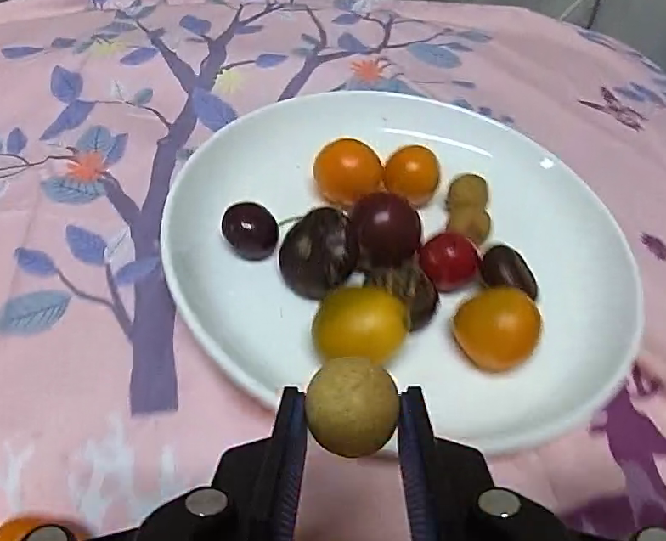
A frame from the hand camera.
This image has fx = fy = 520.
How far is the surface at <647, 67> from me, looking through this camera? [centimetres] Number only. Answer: 53.4
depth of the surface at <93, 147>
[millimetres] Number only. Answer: 319
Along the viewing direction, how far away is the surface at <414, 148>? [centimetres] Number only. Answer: 29.7
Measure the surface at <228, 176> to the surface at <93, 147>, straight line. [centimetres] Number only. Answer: 10.9
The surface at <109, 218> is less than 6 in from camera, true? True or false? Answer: False.
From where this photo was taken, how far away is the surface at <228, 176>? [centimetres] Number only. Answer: 29.1
